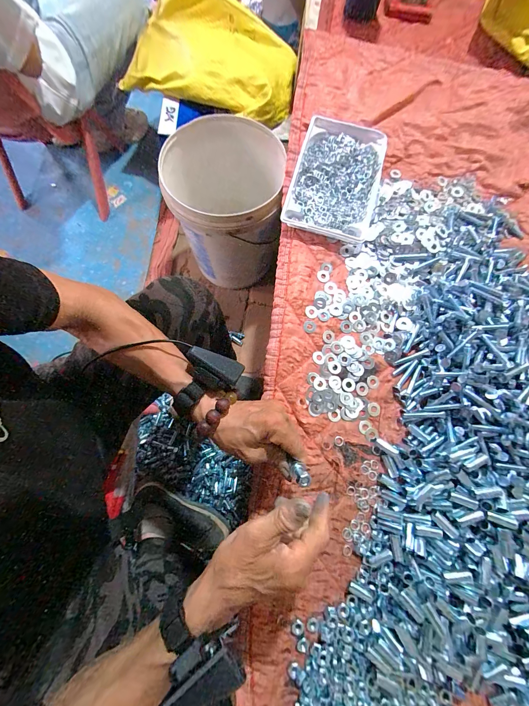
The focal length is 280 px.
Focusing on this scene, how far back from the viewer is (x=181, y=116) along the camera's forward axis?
720 millimetres

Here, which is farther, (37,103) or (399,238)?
(37,103)

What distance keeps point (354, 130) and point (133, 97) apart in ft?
3.207

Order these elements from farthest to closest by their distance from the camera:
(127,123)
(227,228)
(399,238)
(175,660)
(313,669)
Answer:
(127,123) > (227,228) > (399,238) > (313,669) > (175,660)

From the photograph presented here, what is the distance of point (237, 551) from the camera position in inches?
10.39

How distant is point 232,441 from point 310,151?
0.526m

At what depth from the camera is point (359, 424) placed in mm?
431

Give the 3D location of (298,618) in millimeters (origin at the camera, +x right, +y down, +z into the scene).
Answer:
(46, 363, 378)

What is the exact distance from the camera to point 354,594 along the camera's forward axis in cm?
38.0

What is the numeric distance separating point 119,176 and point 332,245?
94.3cm

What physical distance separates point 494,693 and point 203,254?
0.965 m

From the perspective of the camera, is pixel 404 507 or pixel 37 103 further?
pixel 37 103

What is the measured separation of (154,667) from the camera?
24.2 centimetres

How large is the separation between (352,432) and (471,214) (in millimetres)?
436

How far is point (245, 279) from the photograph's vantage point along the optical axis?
2.976ft

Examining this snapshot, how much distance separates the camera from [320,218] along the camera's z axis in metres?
0.489

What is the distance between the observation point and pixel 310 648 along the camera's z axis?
369mm

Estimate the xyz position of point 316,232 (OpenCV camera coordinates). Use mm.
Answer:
(93, -214, 491)

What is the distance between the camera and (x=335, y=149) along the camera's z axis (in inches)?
20.21

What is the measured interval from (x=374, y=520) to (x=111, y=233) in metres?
1.117

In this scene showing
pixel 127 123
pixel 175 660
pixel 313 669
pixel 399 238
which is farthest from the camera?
pixel 127 123

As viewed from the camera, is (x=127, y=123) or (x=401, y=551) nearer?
(x=401, y=551)

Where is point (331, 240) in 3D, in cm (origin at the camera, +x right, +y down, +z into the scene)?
(11.9, -20.0, 49.2)
